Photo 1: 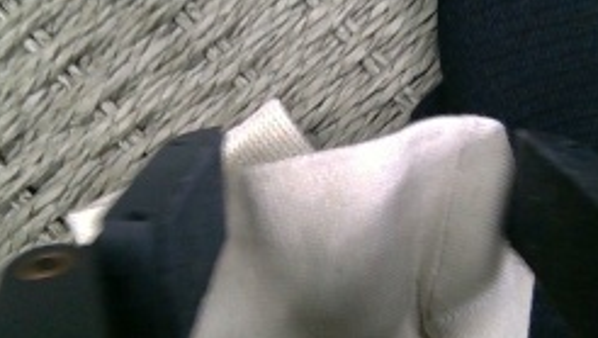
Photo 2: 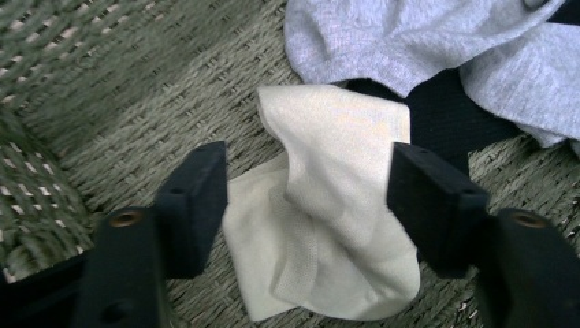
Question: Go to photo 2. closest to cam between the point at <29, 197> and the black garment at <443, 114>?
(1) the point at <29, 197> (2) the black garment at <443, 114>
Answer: 1

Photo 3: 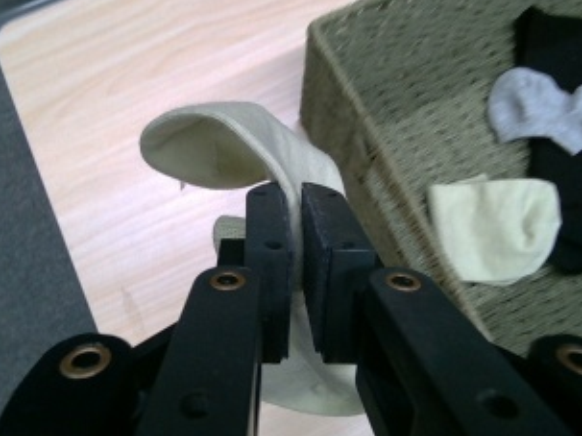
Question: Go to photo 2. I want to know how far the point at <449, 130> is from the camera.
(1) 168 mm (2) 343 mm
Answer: 1

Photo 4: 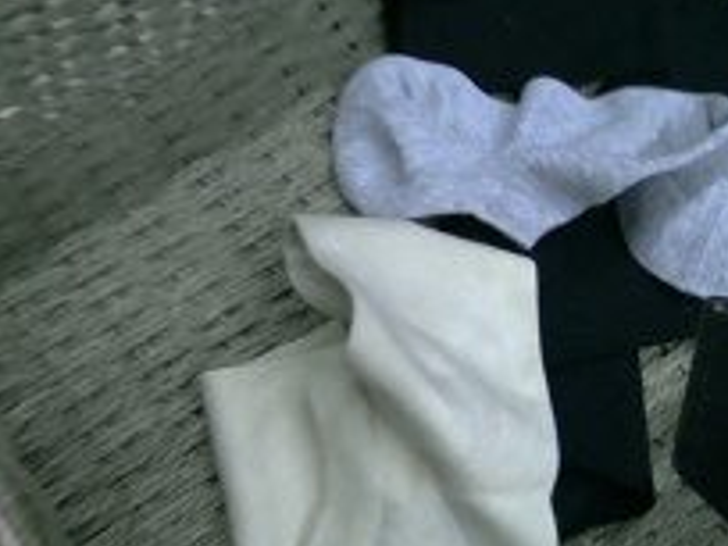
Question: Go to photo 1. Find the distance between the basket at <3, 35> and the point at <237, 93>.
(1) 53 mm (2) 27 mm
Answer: 1

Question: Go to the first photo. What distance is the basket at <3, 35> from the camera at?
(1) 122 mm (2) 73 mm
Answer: 1

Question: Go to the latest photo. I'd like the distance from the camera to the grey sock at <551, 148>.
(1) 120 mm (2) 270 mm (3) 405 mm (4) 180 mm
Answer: 2

